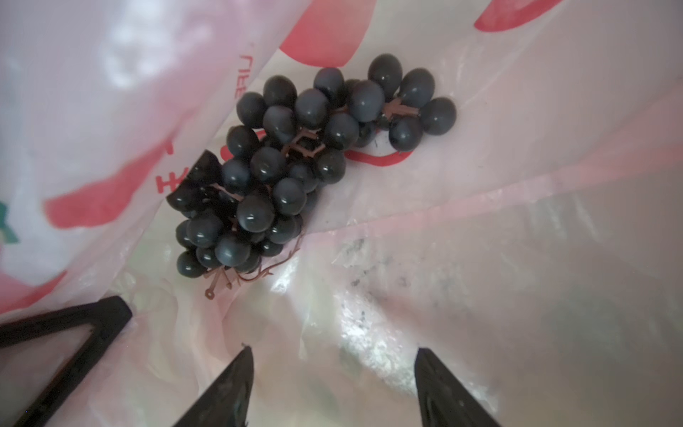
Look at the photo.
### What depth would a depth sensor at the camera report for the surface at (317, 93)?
0.12 m, roughly.

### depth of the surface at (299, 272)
Around 0.17 m.

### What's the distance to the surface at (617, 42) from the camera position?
Maybe 0.12 m.

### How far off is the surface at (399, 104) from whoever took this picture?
The camera is 0.13 m from the surface at (399, 104).

